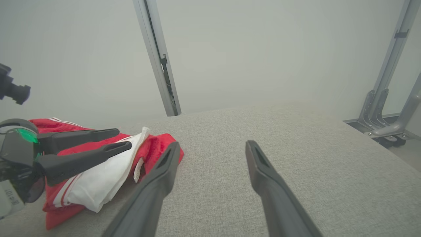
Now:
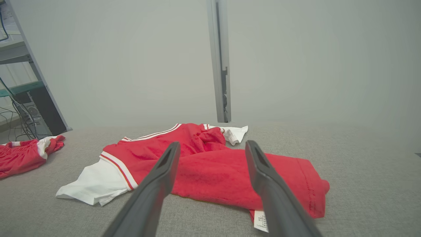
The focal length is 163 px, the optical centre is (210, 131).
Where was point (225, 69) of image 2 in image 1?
[163, 57]
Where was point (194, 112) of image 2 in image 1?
[138, 108]
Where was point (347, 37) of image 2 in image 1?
[280, 16]
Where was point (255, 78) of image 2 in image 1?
[197, 64]
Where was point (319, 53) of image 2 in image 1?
[256, 34]
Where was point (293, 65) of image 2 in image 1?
[234, 48]
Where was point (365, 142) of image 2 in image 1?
[301, 118]
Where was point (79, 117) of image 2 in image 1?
out of view
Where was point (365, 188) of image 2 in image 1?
[300, 168]
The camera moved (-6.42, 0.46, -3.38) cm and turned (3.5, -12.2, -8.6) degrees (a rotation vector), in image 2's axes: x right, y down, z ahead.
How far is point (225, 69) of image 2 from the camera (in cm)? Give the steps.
Match in image 1: (163, 57)
Lens distortion: small
Without the rotation = (163, 57) rotated by (-3.5, 12.2, 8.6) degrees = (210, 67)
Disparity in x = 210 - 225 = -15 px
Pixels from centre = 210 - 210 = 0 px
Depth = (focal length * move right - pixels from centre * move ahead) / disparity = (163 * (-6.42) - 0 * (-3.38)) / (-15) = (-1046.46 - 0) / (-15) = -1046.46 / (-15) = 69.8 cm
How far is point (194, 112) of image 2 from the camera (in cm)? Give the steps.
Match in image 1: (138, 108)
Lens distortion: small
Without the rotation = (138, 108) rotated by (-3.5, 12.2, 8.6) degrees = (180, 112)
Disparity in x = 180 - 194 = -14 px
Pixels from centre = 180 - 210 = -30 px
Depth = (focal length * move right - pixels from centre * move ahead) / disparity = (163 * (-6.42) - (-30) * (-3.38)) / (-14) = (-1046.46 - 101.4) / (-14) = -1147.86 / (-14) = 82.0 cm
